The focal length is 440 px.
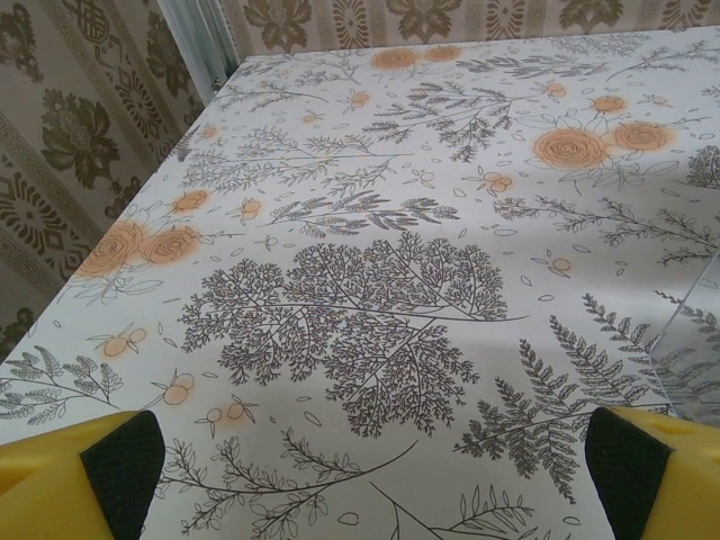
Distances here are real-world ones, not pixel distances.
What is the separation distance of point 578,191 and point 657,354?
10.0 centimetres

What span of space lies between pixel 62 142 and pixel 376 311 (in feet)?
0.890

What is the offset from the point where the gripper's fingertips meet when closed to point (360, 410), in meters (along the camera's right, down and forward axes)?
(-0.003, 0.020, 0.078)

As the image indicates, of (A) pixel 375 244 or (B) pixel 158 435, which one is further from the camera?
(A) pixel 375 244

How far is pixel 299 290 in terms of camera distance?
0.711ft

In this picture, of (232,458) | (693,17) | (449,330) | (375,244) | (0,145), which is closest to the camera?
(232,458)

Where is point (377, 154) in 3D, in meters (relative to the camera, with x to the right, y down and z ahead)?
(0.009, -0.075, 0.282)

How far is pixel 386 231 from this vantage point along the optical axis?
23.5 cm

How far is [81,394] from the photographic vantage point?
7.72 inches

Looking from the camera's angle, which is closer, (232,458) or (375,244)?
(232,458)

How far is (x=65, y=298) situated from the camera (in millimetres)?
238

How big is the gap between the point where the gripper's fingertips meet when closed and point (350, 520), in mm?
74

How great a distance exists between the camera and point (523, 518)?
0.459 feet

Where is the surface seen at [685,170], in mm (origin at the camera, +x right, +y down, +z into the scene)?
(172, -54, 232)

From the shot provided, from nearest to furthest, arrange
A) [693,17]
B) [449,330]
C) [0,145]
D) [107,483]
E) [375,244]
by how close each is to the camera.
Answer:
[107,483] → [449,330] → [375,244] → [0,145] → [693,17]

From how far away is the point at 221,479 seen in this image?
16.2cm

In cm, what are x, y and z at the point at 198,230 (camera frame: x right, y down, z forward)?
(-9.8, -2.4, 26.0)

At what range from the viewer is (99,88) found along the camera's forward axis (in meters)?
0.339

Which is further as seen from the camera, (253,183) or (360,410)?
(253,183)

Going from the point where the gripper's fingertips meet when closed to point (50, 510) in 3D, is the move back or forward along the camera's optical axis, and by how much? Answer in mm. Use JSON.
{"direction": "back", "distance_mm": 30}

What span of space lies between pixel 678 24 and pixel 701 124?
0.550ft

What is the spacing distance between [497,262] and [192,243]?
0.169 metres

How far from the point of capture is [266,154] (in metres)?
0.302

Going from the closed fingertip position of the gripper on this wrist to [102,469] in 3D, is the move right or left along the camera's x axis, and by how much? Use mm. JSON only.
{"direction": "left", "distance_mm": 47}

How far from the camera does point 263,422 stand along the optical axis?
175 mm

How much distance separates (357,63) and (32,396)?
12.90 inches

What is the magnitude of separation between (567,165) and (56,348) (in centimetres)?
28.8
